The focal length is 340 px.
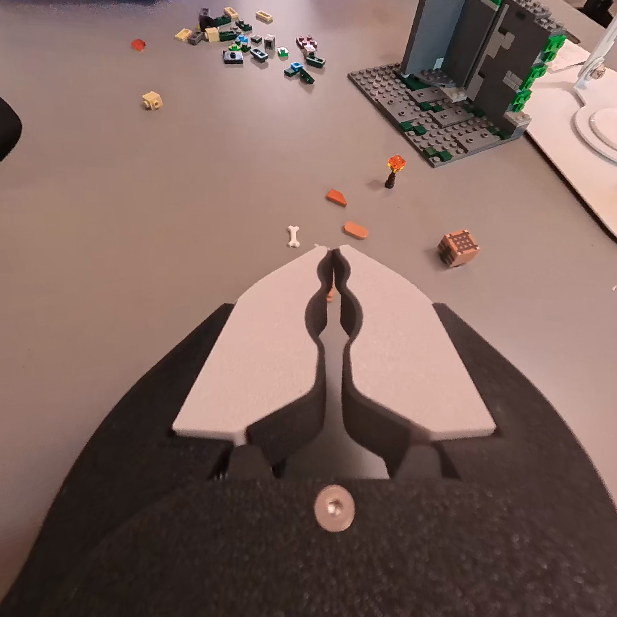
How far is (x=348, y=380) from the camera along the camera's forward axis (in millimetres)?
76

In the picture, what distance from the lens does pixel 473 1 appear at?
225 mm

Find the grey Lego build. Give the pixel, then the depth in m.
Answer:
(468,65), 0.253 m

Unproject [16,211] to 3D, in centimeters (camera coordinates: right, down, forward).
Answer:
(-16.7, -5.8, 20.4)

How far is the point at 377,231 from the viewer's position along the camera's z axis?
20.9cm

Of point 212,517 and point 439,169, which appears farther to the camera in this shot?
point 439,169

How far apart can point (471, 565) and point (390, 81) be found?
0.329 metres

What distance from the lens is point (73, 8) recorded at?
11.93 inches

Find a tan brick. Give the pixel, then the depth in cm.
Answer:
[152, 100], 24.2 cm

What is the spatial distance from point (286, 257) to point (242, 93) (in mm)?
165

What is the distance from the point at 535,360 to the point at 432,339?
13.4cm

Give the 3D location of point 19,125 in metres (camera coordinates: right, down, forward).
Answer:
(-0.191, -0.124, 0.229)

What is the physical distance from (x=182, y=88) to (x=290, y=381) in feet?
0.932

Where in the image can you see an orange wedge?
[336, 197]

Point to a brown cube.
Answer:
[459, 247]

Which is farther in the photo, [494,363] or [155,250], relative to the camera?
[155,250]

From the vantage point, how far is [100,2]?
1.018 ft

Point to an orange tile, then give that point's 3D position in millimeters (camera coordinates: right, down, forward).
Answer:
(355, 230), at (31, -50, 205)

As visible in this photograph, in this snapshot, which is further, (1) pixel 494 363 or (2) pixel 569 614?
(1) pixel 494 363

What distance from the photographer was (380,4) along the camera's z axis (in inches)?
13.59

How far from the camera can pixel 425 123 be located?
0.253m

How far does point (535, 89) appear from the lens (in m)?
0.282
